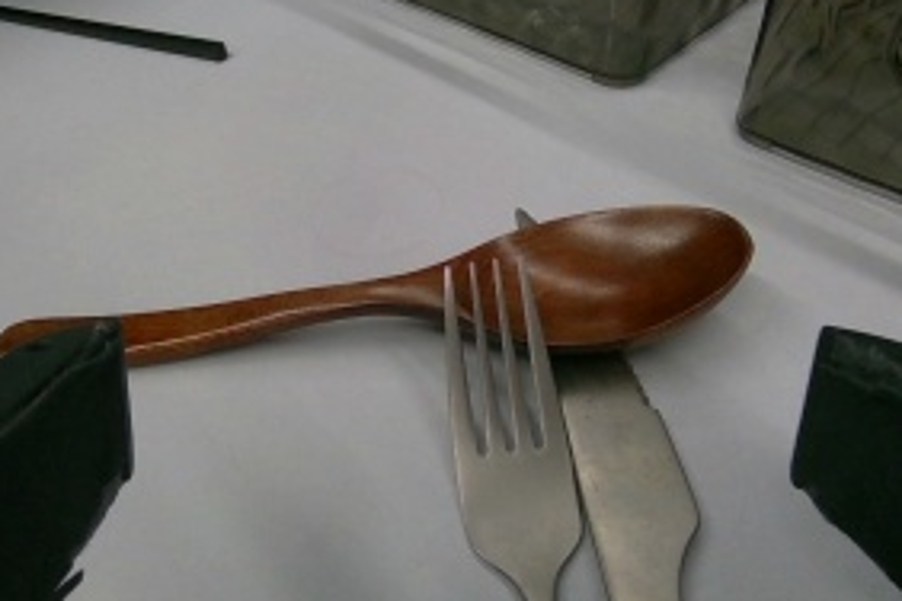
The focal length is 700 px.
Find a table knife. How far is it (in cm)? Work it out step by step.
Pixel: (631, 497)
Edge pixels: (589, 528), (694, 503)
Size in the image = sqrt((694 - 589)^2 + (528 - 503)^2) = 108 px
Actual size ≈ 2.1 cm
Depth = focal length * actual size / size in the image = 700 * 2.1 / 108 = 13.6 cm
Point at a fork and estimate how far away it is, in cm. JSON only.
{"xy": [510, 436], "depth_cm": 14.9}
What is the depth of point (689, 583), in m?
0.125
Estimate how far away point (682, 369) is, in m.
0.154
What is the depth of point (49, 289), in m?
0.200
